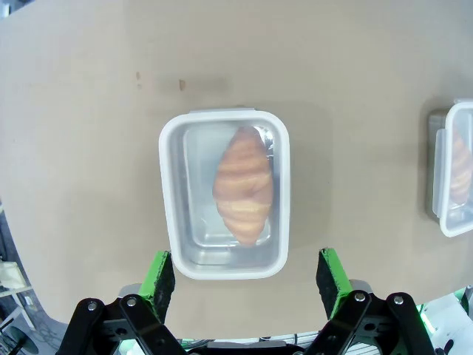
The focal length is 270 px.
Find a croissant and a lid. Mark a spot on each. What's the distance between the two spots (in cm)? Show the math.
Croissant: pixel (244, 179), depth ≈ 29.1 cm
Lid: pixel (454, 144), depth ≈ 28.1 cm
Difference in the image plane ≈ 29.7 cm
Depth difference = 29.1 − 28.1 = 1.0 cm
Straight-line distance = √(difference in the image plane² + depth difference²) = √(29.7² + 1.0²) = 29.7 cm
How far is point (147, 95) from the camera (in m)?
0.309
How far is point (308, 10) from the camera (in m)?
0.277
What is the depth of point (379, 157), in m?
0.325
